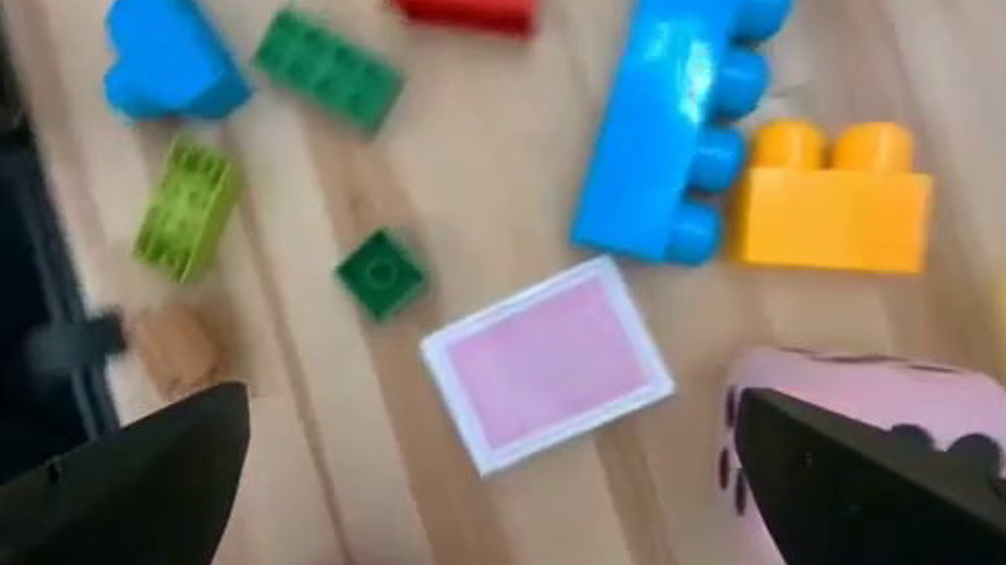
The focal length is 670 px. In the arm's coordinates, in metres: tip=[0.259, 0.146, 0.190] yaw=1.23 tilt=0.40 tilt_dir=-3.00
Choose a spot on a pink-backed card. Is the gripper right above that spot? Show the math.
Pink-backed card: at (545, 366)
Where the gripper would land: (540, 339)
Error right in the picture: about 0.002 m
Error up in the picture: about -0.011 m
Picture right, in the arm's axes = (cos(yaw), sin(yaw)) = (cos(1.23), sin(1.23)) = (0.334, 0.942)
Picture up, in the arm's axes = (-sin(yaw), cos(yaw)) = (-0.942, 0.334)
Move = error right * picture right + error up * picture up = 0.002 * (0.334, 0.942) + (-0.011) * (-0.942, 0.334) = (0.011, -0.002) m
Goal = tip + move = (0.259, 0.146) + (0.011, -0.002) = (0.270, 0.144) m
Distance to move = sqrt(0.011^2 + (-0.002)^2) = 0.011 m
Lined up (within 0.02 m)? 0.011 < 0.02, so yes
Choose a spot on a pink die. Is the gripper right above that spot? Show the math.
Pink die: at (943, 407)
Where the gripper would land: (540, 339)
Error right in the picture: about 0.129 m
Error up in the picture: about -0.016 m
Picture right, in the arm's axes = (cos(yaw), sin(yaw)) = (cos(1.23), sin(1.23)) = (0.334, 0.942)
Picture up, in the arm's axes = (-sin(yaw), cos(yaw)) = (-0.942, 0.334)
Move = error right * picture right + error up * picture up = 0.129 * (0.334, 0.942) + (-0.016) * (-0.942, 0.334) = (0.058, 0.116) m
Goal = tip + move = (0.259, 0.146) + (0.058, 0.116) = (0.317, 0.262) m
Distance to move = sqrt(0.058^2 + 0.116^2) = 0.130 m
Lined up (within 0.02 m)? 0.130 >= 0.02, so no
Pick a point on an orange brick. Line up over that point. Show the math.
Orange brick: at (829, 215)
Where the gripper would land: (540, 339)
Error right in the picture: about 0.111 m
Error up in the picture: about 0.050 m
Picture right, in the arm's axes = (cos(yaw), sin(yaw)) = (cos(1.23), sin(1.23)) = (0.334, 0.942)
Picture up, in the arm's axes = (-sin(yaw), cos(yaw)) = (-0.942, 0.334)
Move = error right * picture right + error up * picture up = 0.111 * (0.334, 0.942) + 0.050 * (-0.942, 0.334) = (-0.010, 0.121) m
Goal = tip + move = (0.259, 0.146) + (-0.010, 0.121) = (0.249, 0.267) m
Distance to move = sqrt((-0.010)^2 + 0.121^2) = 0.121 m
Already lined up (within 0.02 m)? 0.121 >= 0.02, so no
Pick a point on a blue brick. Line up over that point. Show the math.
Blue brick: at (714, 3)
Where the gripper would land: (540, 339)
Error right in the picture: about 0.068 m
Error up in the picture: about 0.134 m
Picture right, in the arm's axes = (cos(yaw), sin(yaw)) = (cos(1.23), sin(1.23)) = (0.334, 0.942)
Picture up, in the arm's axes = (-sin(yaw), cos(yaw)) = (-0.942, 0.334)
Move = error right * picture right + error up * picture up = 0.068 * (0.334, 0.942) + 0.134 * (-0.942, 0.334) = (-0.104, 0.109) m
Goal = tip + move = (0.259, 0.146) + (-0.104, 0.109) = (0.155, 0.255) m
Distance to move = sqrt((-0.104)^2 + 0.109^2) = 0.151 m
Already lined up (within 0.02 m)? 0.151 >= 0.02, so no
